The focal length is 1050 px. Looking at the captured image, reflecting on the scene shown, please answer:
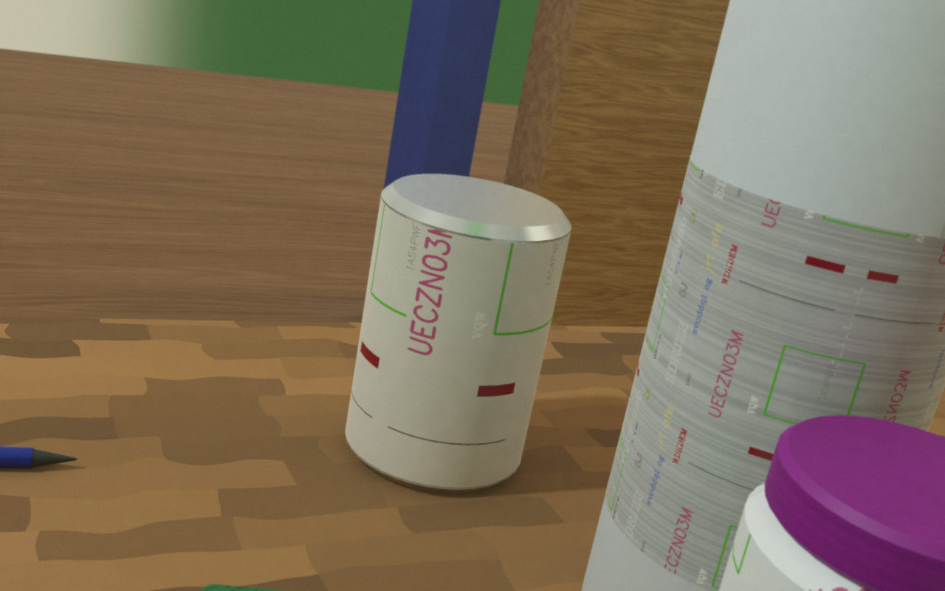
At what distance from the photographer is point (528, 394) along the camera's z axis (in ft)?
1.344

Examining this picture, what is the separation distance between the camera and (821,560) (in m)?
0.223

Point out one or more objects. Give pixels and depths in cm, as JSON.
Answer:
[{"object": "can", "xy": [454, 330], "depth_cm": 38.0}]

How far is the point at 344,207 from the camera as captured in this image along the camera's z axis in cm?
296.7

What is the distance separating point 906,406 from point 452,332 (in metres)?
0.158

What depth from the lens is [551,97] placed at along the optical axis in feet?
5.910

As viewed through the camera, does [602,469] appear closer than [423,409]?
No

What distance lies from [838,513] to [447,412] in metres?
0.193

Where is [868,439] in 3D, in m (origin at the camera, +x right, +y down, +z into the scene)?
(0.095, 0.035, 0.252)

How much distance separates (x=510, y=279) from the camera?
14.85 inches

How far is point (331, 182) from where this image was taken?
320.5 cm

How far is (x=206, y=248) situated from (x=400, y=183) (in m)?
2.133

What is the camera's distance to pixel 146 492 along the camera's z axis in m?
0.373

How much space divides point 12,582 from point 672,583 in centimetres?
19.8

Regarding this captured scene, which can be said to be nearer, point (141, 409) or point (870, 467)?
point (870, 467)

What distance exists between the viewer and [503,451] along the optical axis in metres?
0.409

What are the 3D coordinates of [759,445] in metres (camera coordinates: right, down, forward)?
(0.079, 0.041, 0.289)

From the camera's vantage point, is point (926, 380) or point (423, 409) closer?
point (926, 380)
